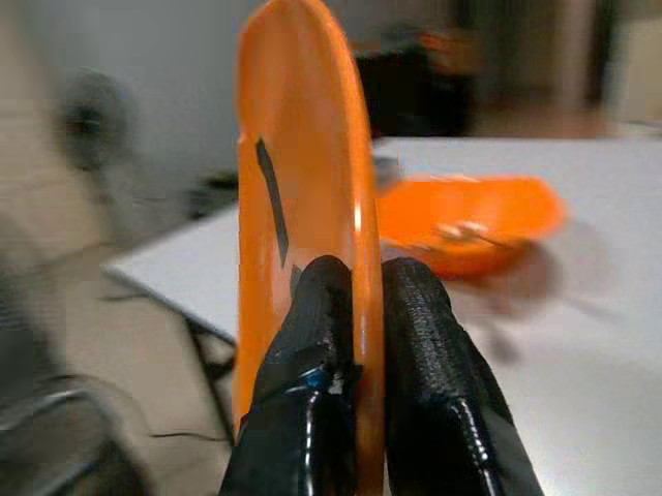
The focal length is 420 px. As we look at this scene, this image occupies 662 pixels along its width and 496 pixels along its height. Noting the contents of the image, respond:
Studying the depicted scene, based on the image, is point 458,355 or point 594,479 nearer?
point 458,355

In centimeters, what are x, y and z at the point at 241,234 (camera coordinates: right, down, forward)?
(-4.3, -0.5, 20.6)

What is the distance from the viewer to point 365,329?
66mm

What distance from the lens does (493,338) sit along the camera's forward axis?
1.052ft

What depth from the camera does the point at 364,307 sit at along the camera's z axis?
67 mm

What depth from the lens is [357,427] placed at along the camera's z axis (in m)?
0.06

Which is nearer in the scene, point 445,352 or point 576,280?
point 445,352

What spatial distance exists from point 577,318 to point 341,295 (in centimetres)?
31.6

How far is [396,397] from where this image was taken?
6.0 centimetres

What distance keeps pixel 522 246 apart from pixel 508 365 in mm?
134

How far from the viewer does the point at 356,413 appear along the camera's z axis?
0.06m

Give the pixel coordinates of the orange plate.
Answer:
[301,155]

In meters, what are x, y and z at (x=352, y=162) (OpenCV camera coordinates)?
(0.004, -0.015, 0.077)

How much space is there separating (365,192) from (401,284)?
0.02m

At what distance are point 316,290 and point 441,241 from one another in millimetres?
329

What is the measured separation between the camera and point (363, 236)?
0.236 feet

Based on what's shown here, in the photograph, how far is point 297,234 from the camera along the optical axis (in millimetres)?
155
